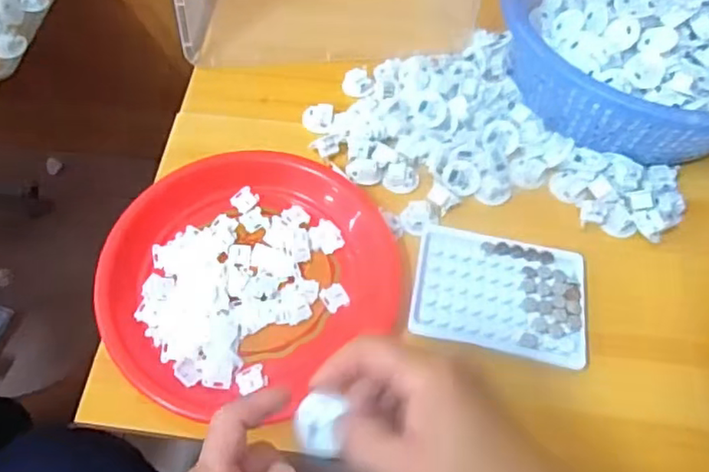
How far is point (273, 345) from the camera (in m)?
0.480
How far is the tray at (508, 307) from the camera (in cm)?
47.7
